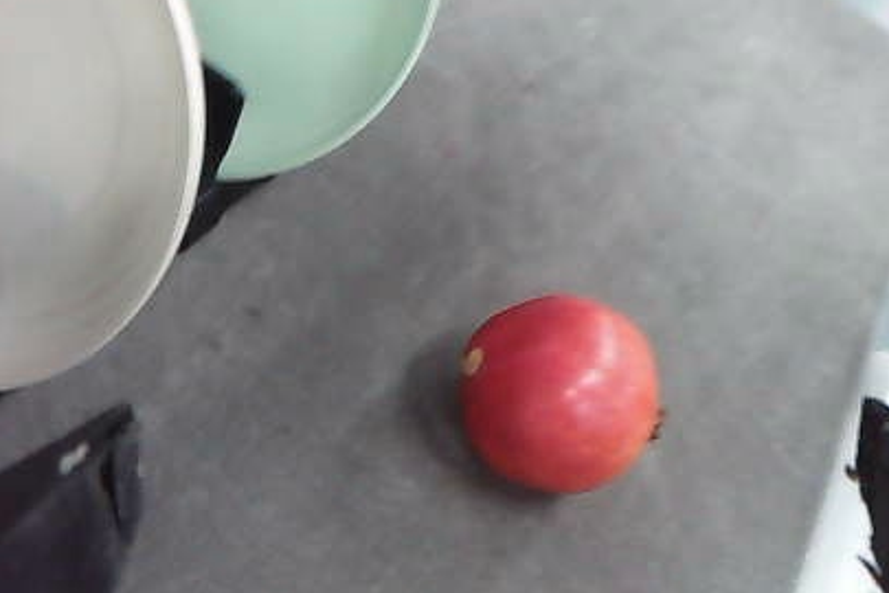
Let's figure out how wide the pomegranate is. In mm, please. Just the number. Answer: 83
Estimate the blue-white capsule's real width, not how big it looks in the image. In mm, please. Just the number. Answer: Not in view
